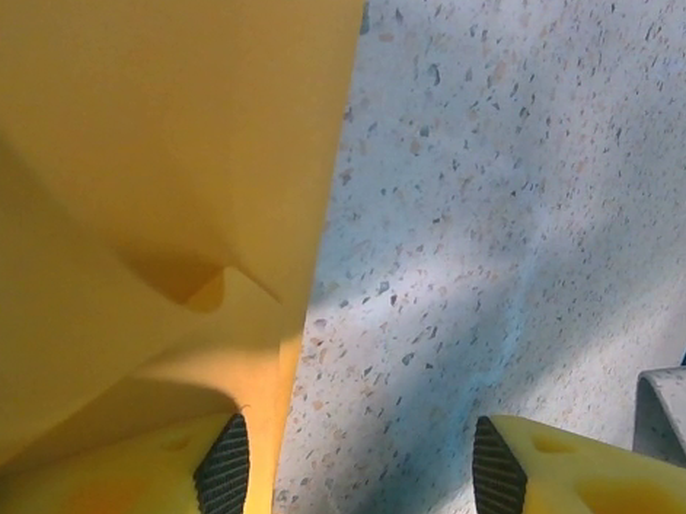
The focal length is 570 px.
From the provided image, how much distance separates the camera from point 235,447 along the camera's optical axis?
90mm

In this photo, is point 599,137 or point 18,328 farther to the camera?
point 599,137

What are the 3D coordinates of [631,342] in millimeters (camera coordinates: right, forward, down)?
(165, 322, 49)

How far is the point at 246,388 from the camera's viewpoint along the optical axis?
9.2cm

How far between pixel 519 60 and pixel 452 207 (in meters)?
0.04

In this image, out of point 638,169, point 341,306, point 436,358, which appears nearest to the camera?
point 341,306

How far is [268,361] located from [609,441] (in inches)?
14.66

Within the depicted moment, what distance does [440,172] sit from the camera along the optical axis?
4.54 inches

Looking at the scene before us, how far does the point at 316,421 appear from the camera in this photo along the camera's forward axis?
0.12 metres

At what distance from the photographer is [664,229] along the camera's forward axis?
0.936 feet

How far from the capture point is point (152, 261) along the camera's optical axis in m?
0.07

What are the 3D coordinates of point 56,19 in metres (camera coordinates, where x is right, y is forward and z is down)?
(-0.027, 0.052, -0.022)

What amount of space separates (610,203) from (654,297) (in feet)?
0.50

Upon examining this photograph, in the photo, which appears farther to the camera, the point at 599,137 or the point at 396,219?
the point at 599,137

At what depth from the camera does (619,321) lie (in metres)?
0.28

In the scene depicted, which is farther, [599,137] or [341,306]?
[599,137]

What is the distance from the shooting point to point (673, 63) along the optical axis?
200mm

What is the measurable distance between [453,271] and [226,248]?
0.07 m

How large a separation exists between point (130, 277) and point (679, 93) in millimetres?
230

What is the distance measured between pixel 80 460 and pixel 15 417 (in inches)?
0.51

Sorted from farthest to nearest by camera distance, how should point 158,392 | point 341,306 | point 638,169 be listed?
point 638,169 > point 341,306 > point 158,392

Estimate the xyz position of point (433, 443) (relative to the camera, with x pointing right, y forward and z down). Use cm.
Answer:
(2.6, 16.4, 5.3)

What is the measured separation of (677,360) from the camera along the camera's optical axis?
0.51 m
